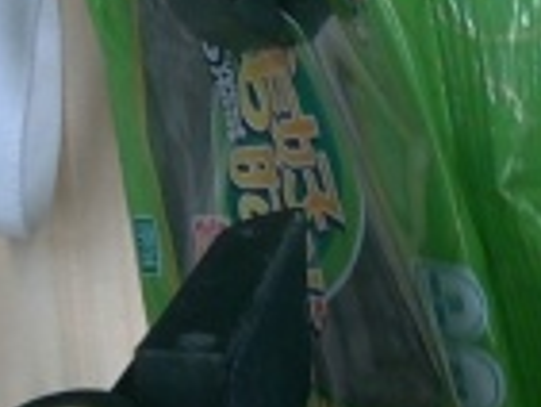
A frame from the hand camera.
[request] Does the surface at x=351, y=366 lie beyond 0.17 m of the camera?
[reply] No
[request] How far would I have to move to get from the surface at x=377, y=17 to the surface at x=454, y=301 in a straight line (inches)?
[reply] Approximately 1.3 in
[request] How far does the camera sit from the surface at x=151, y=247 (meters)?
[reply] Approximately 0.191 m
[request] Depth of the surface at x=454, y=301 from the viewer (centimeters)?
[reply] Approximately 8.9 cm
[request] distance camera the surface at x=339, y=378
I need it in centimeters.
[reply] Approximately 12.9 cm
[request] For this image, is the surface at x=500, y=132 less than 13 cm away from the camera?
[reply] Yes
